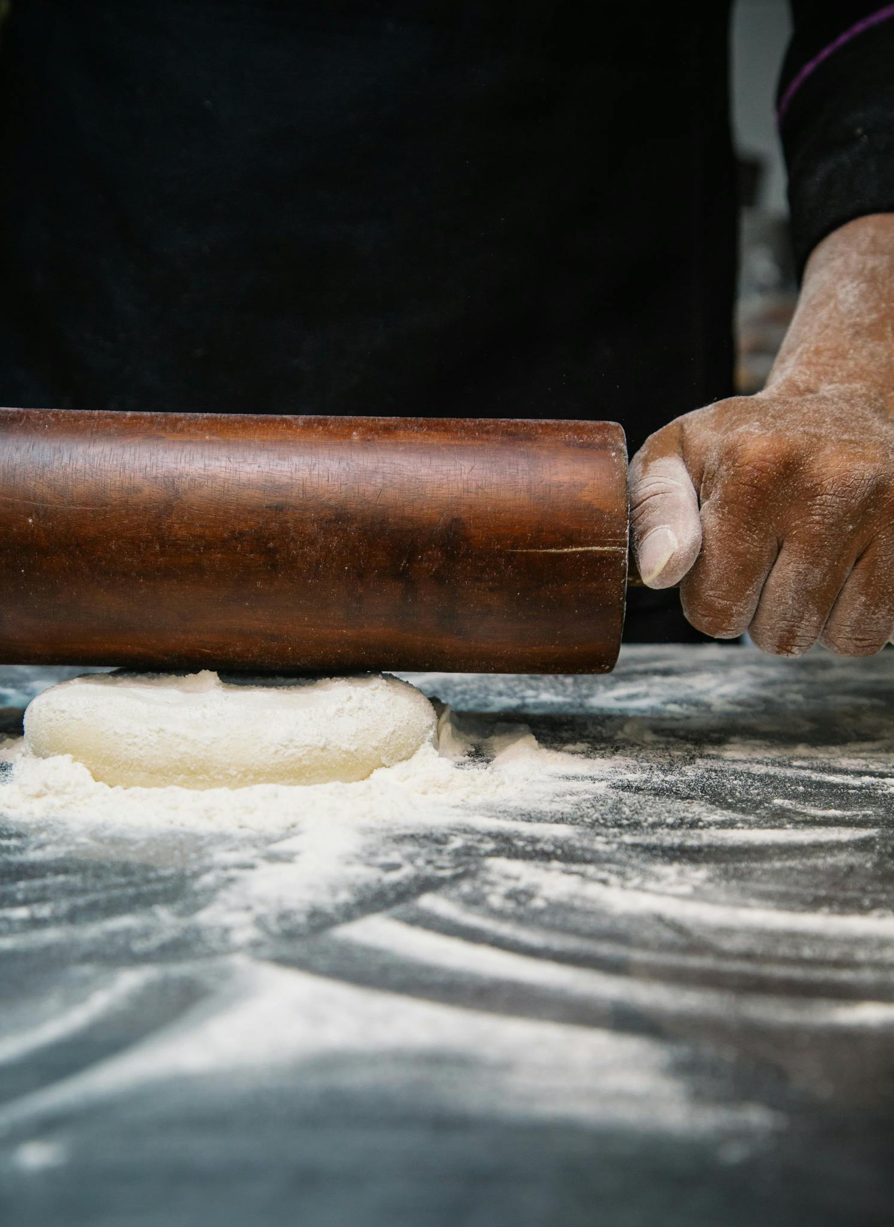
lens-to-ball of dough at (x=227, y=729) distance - 49.9 cm.
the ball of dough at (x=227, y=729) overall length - 15.0 cm.
